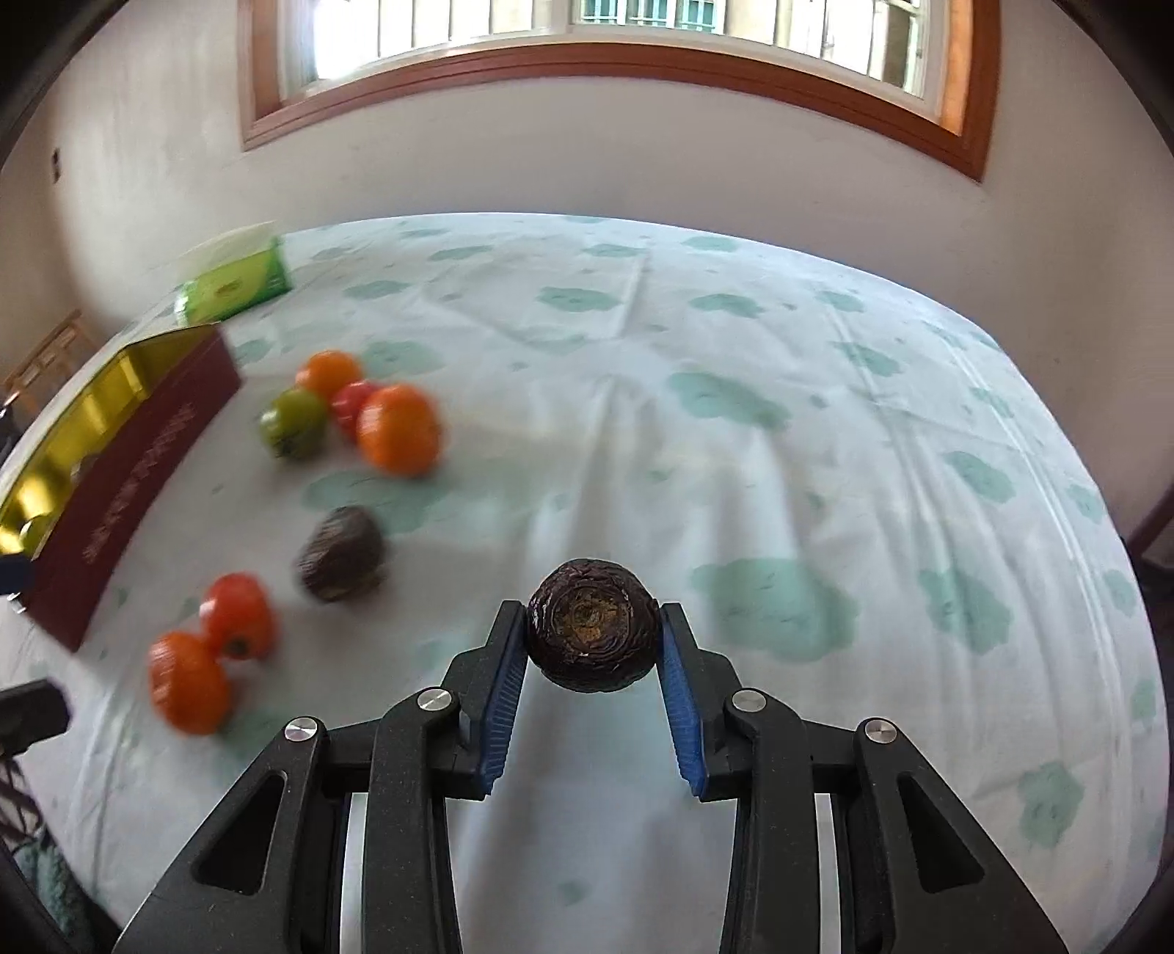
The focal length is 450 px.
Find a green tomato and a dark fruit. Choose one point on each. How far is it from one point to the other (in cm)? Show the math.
Green tomato: at (295, 419), depth ≈ 17.8 cm
Dark fruit: at (593, 634), depth ≈ 10.6 cm
Offset across the image ≈ 15.6 cm
Depth offset = 17.8 − 10.6 = 7.2 cm
Total distance = √(offset across the image² + depth offset²) = √(15.6² + 7.2²) = 17.2 cm
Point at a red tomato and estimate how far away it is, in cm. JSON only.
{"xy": [234, 610], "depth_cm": 11.6}
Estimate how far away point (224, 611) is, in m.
0.11
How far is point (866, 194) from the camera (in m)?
0.52
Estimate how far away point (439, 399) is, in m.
0.23
